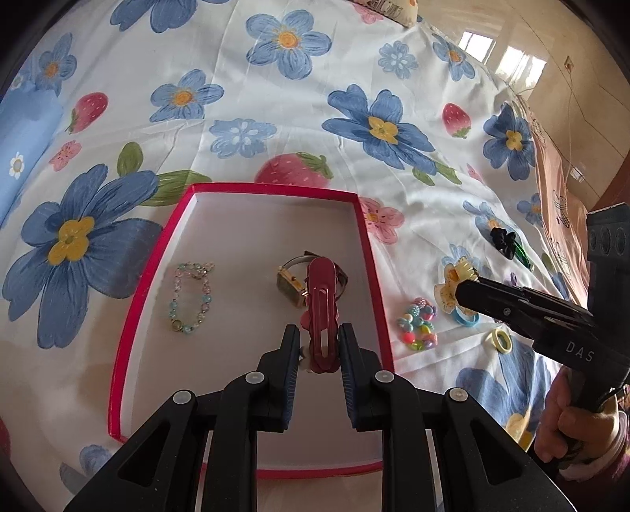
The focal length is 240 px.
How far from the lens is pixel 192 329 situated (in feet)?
0.599

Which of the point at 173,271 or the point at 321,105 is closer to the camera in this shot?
the point at 173,271

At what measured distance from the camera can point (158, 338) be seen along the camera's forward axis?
17.0 centimetres

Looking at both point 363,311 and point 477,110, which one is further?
point 477,110

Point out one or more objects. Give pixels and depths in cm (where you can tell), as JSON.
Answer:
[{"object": "wristwatch", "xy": [293, 282], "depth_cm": 20.4}, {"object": "yellow ring", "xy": [500, 341]}, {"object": "beaded bracelet", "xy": [192, 297]}, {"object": "dark red hair clip", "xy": [322, 311], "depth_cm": 12.3}, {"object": "colourful bead bracelet", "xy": [417, 325]}, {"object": "red-rimmed box", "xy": [366, 252], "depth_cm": 24.1}]

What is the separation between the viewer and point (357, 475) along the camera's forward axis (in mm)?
127

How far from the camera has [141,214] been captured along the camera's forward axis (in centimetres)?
22.9

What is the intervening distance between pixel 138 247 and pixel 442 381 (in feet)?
1.103

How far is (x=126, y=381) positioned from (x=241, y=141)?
36.7cm

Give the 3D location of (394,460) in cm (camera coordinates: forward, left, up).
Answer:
(4.5, -1.9, -4.8)

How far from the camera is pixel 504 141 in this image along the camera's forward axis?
1.767ft

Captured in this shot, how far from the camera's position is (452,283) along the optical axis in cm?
15.5

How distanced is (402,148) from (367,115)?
10.9cm

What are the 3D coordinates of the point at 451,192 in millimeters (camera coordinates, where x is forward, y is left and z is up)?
(417, -262, 154)

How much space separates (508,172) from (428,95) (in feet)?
1.231

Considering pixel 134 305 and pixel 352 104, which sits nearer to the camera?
pixel 134 305

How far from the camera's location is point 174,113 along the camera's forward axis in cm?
31.5

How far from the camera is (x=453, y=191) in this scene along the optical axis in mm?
424
